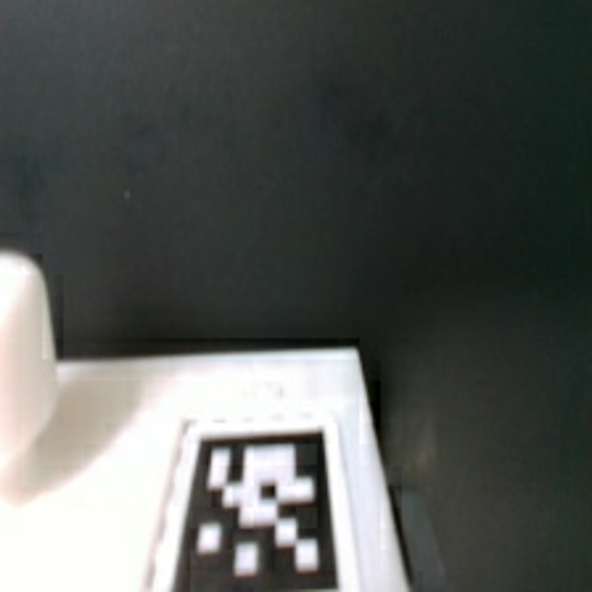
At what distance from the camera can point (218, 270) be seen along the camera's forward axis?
0.279 feet

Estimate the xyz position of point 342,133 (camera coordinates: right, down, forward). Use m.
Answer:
(0.008, -0.017, 0.082)

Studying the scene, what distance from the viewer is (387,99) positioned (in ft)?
0.265

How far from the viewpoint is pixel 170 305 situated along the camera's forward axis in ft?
0.282

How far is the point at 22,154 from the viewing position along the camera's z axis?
3.15 inches

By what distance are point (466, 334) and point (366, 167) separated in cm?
3.0

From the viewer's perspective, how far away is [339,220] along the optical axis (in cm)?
8.4

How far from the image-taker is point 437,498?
0.095 m

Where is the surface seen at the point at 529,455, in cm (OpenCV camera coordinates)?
(5.2, 2.1, 9.4)

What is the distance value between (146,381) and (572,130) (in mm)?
86

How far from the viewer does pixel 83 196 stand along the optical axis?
0.268 feet

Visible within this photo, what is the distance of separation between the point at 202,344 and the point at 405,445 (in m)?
0.046

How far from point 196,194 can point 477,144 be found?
5.6cm

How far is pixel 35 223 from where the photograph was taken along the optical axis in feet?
0.270

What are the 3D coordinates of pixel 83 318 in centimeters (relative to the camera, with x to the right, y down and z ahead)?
(-4.4, 0.3, 8.6)

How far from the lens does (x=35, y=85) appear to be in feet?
0.257

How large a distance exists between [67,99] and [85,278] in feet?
0.065
